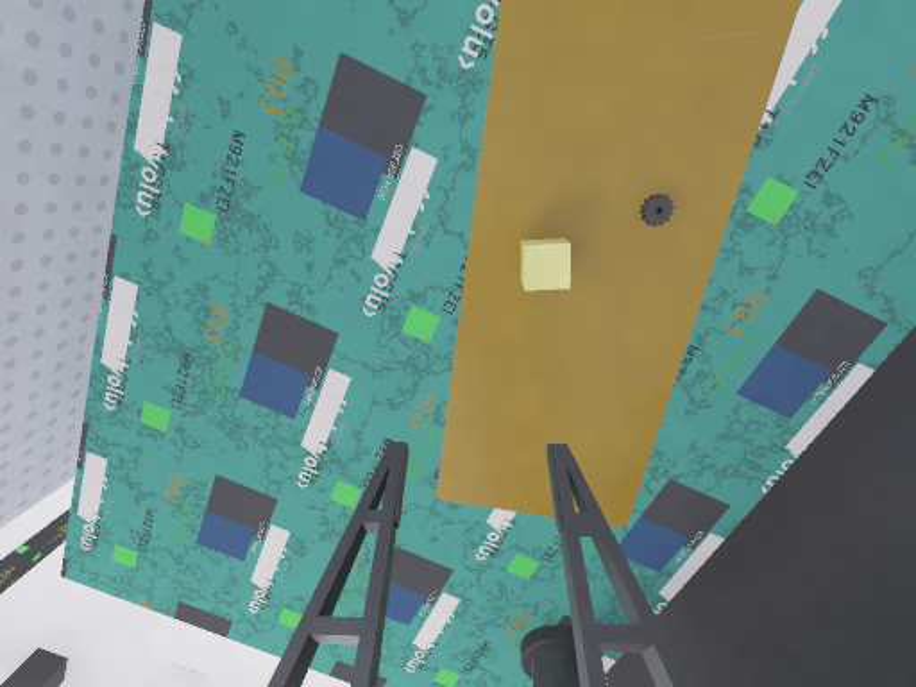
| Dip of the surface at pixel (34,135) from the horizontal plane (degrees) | 90 |
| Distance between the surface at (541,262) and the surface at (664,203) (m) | 0.117 |
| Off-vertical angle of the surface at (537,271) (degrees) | 90 |
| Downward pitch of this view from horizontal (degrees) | 70 |
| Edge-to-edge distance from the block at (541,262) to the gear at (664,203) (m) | 0.067 |
